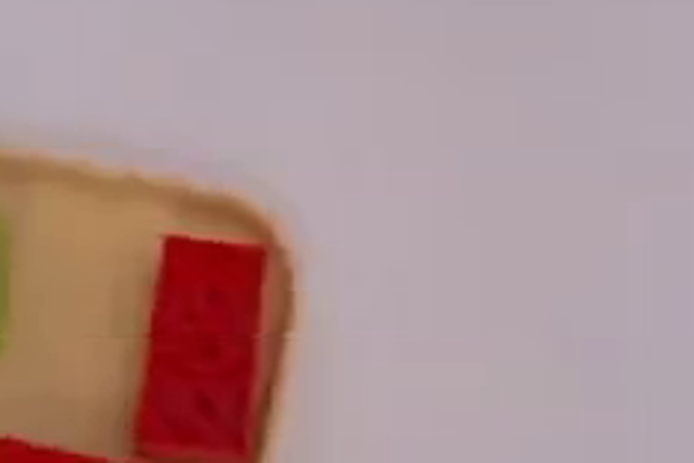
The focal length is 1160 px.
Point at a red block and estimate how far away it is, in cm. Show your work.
Location: (212, 286)
Opposite edges: (149, 347), (258, 357)
Size in the image = √((258 − 149)² + (357 − 347)²) = 109 px
Actual size ≈ 3.1 cm
Distance = focal length × actual size ÷ size in the image = 1160 × 3.1 ÷ 109 = 33.0 cm
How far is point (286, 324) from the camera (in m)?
0.360
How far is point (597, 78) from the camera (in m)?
0.404
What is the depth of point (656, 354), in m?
0.364
